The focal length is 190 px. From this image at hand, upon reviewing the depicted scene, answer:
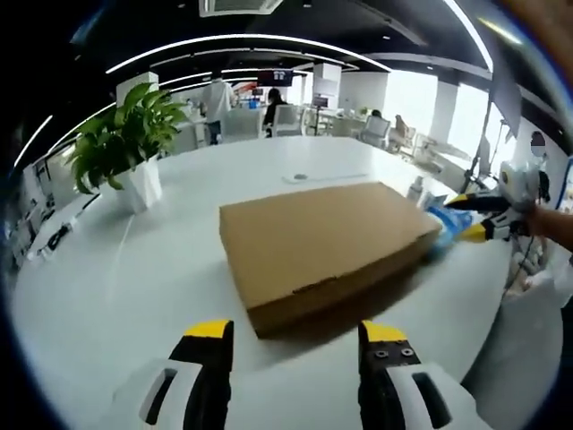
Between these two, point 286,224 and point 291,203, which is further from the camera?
point 291,203

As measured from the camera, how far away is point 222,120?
1603 millimetres

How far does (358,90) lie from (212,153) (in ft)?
18.371

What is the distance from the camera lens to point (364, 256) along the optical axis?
18.7 centimetres

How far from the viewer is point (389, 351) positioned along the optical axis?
72 mm

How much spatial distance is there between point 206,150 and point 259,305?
914 mm

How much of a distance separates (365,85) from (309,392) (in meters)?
6.102

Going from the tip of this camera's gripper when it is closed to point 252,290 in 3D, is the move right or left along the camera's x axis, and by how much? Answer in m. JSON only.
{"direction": "left", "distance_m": 0.034}

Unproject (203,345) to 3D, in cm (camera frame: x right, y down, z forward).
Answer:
(-4.6, 5.4, 7.4)

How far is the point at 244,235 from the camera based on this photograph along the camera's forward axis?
20.4 cm

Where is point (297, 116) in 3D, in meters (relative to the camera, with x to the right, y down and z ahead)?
(0.013, -1.635, 2.227)

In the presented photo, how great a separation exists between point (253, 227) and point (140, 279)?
0.769ft

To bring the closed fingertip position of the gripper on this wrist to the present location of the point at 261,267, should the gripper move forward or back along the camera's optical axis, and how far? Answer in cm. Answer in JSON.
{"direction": "forward", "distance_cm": 4.8}

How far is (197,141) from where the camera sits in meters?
2.644

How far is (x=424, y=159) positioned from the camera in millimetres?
3359

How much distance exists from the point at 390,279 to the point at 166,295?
351mm

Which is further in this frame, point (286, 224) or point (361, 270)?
point (286, 224)

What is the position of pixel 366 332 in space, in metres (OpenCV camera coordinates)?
(0.039, 0.054, 0.091)

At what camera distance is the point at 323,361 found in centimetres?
18.2

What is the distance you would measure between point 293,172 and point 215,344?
0.557 meters

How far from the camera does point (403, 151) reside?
12.269ft

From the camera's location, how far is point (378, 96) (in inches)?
146.65

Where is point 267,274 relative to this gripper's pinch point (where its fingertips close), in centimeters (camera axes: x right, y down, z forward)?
(-2.4, -1.6, 4.2)

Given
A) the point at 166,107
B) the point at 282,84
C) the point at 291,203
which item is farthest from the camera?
the point at 282,84

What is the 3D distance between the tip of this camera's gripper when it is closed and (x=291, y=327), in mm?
109

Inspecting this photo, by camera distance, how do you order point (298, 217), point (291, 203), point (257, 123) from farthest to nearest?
point (257, 123)
point (291, 203)
point (298, 217)
